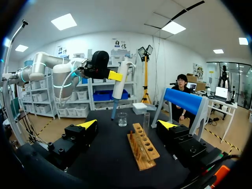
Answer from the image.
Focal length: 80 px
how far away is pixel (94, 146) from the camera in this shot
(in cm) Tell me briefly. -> In camera coordinates, pixel (94, 146) has a depth of 33.2 cm.
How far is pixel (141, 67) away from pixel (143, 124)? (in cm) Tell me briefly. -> The straight-line distance between pixel (141, 67) and pixel (143, 124) is 224.9 cm.
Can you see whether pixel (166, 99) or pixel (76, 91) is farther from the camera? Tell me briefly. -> From the camera's viewpoint, the farther of pixel (166, 99) and pixel (76, 91) is pixel (76, 91).
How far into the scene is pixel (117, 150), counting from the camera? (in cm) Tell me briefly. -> Pixel (117, 150) lies at roughly 32.2 cm from the camera.
